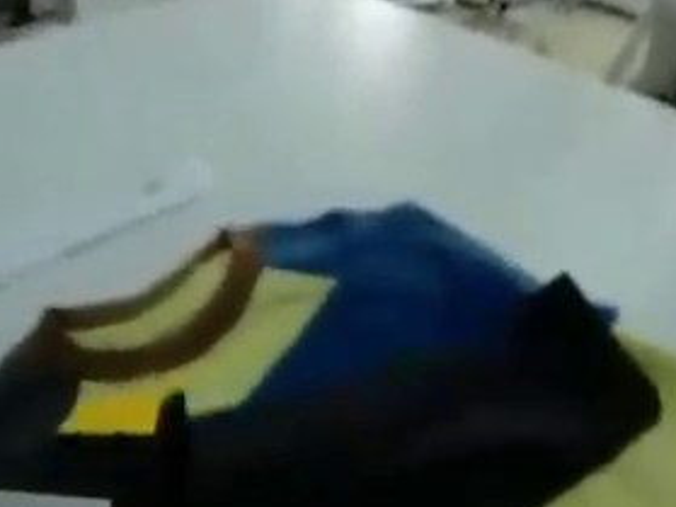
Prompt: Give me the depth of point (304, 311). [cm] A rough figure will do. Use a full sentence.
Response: The camera is separated from point (304, 311) by 26 cm.

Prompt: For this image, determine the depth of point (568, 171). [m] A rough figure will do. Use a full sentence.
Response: The distance between the lens and point (568, 171) is 0.36 m.

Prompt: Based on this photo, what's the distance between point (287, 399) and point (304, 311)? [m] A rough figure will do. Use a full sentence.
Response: A string stretched from point (287, 399) to point (304, 311) would measure 0.05 m.

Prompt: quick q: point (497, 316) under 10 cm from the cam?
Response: Nope

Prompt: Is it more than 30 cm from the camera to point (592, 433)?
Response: Nope

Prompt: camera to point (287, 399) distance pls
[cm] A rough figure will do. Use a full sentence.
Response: The z-distance from the camera to point (287, 399) is 22 cm.

